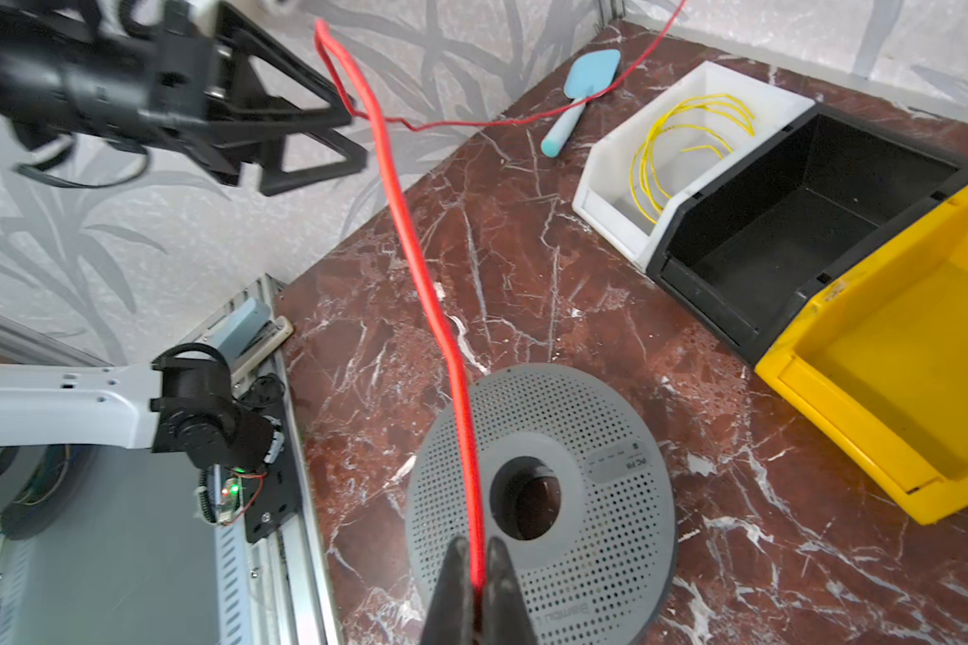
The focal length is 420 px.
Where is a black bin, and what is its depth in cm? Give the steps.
Pixel: (838, 182)
Opposite edges: (756, 149), (853, 265)
Size in pixels = sqrt((853 - 756)^2 + (265 - 149)^2) = 151 px
Real size: about 12.1 cm
Depth = focal length * real size / size in pixels = 420 * 12.1 / 151 = 33.7 cm
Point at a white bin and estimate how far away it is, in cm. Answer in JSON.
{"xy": [605, 206], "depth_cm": 44.2}
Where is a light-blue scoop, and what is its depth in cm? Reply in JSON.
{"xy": [592, 70], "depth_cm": 61.4}
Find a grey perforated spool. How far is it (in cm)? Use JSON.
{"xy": [596, 570], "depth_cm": 26.8}
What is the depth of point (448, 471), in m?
0.343
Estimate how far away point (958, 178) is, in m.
0.281
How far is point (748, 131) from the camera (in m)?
0.411
